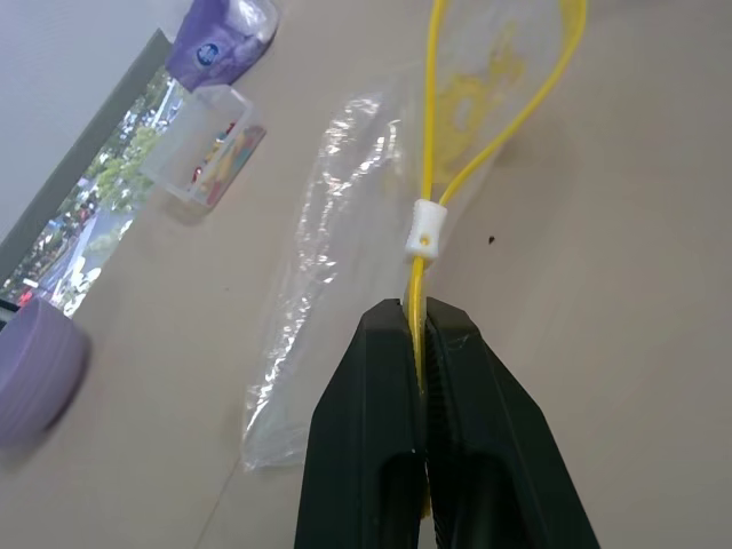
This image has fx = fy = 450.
(1) Does the spot at (251, 484) fall at a range of less than 300 millimeters from the camera?
Solution: yes
(2) What margin of depth does the spot at (161, 217) have over the spot at (209, 468)?
Solution: It's 221 millimeters deeper.
(3) Say which is more distant from the camera: the spot at (445, 309) or the spot at (548, 446).
Solution: The spot at (445, 309), I'd say.
(4) Need the farther of the spot at (483, 245) and the spot at (109, 90) from the camera.
Solution: the spot at (109, 90)
